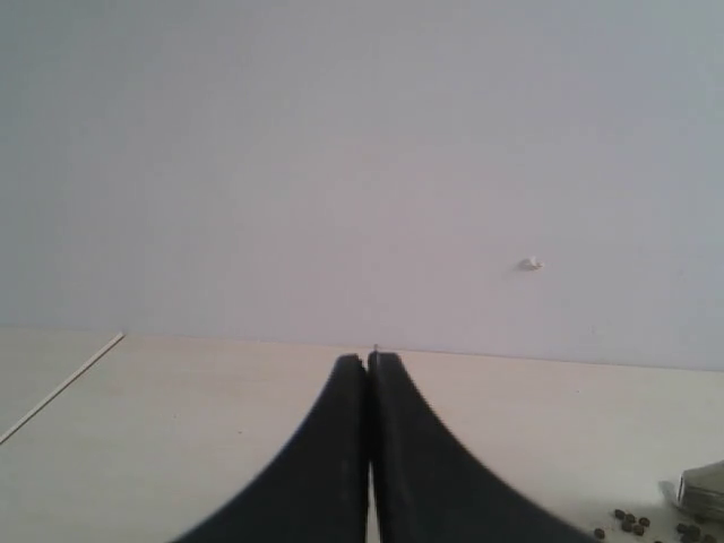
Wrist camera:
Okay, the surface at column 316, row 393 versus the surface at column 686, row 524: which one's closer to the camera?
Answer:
The surface at column 686, row 524.
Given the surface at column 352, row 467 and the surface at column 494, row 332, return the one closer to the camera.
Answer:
The surface at column 352, row 467.
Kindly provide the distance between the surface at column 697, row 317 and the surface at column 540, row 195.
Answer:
About 243 mm.
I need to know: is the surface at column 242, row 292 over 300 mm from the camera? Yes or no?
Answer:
Yes.
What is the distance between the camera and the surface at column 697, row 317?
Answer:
About 667 mm.
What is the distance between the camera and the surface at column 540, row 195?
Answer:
About 635 mm.
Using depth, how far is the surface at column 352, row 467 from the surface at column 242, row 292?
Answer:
About 661 mm.
